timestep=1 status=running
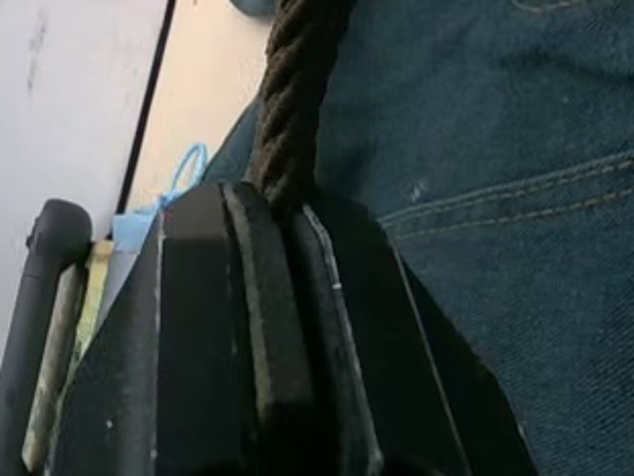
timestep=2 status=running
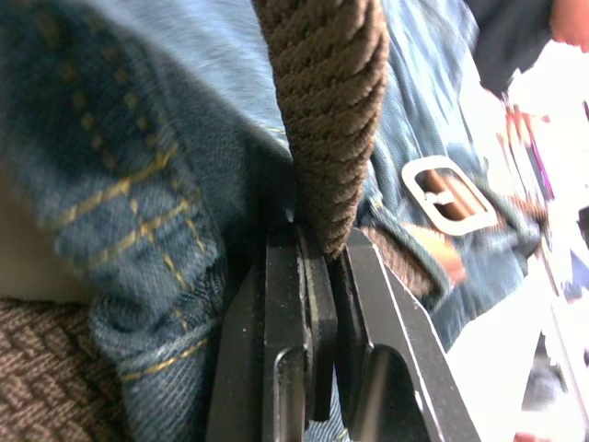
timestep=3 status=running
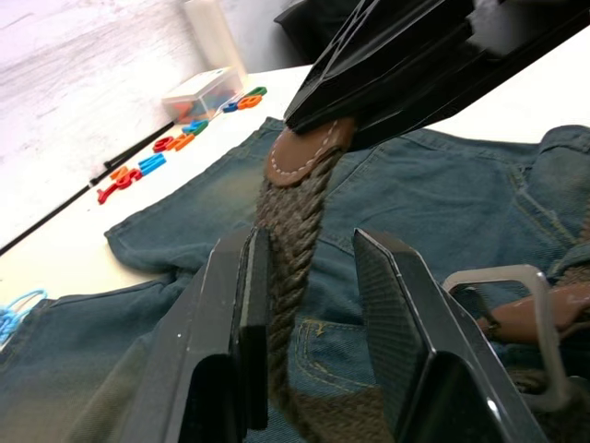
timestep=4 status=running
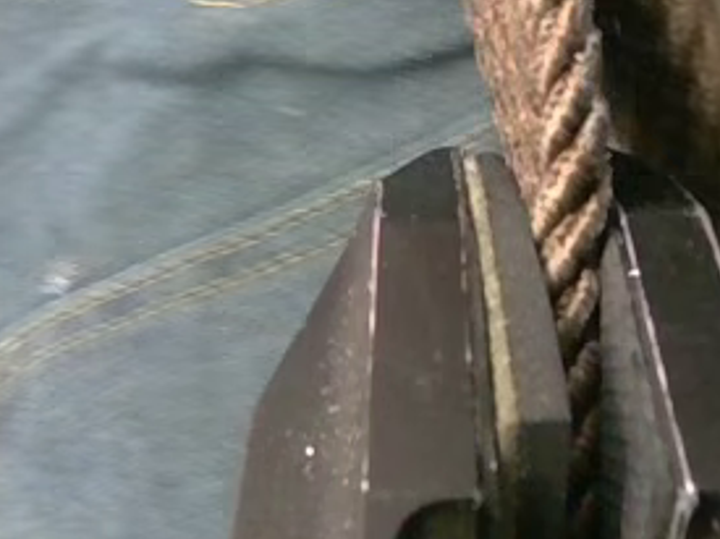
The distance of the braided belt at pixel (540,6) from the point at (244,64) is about 124 mm.
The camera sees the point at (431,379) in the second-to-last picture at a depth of 61 mm.
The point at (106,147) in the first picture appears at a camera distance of 649 mm.
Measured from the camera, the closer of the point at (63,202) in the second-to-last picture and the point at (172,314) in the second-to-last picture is the point at (172,314) in the second-to-last picture.
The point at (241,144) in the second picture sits 75 mm from the camera.
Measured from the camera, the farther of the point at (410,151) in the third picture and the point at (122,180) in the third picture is the point at (122,180) in the third picture.
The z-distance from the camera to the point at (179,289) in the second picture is 64 mm.
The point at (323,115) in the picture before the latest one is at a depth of 98 mm.
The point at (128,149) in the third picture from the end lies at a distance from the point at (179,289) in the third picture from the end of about 25 mm.
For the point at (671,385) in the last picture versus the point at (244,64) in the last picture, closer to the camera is the point at (671,385) in the last picture.
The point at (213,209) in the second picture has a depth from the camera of 71 mm.
